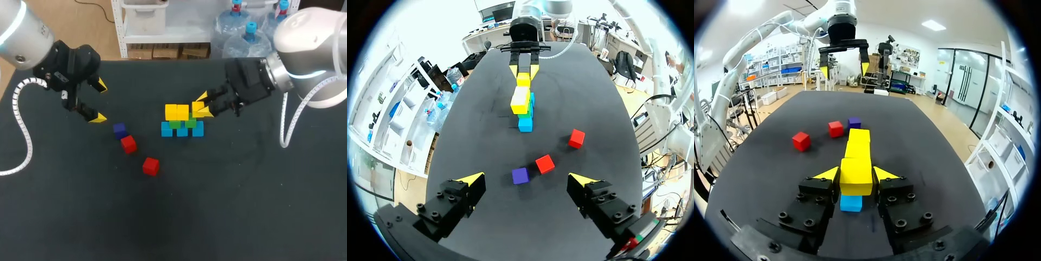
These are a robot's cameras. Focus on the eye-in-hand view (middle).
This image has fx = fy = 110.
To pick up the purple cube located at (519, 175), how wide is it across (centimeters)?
roughly 3.3 cm
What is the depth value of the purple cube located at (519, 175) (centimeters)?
It's 22.0 cm away.
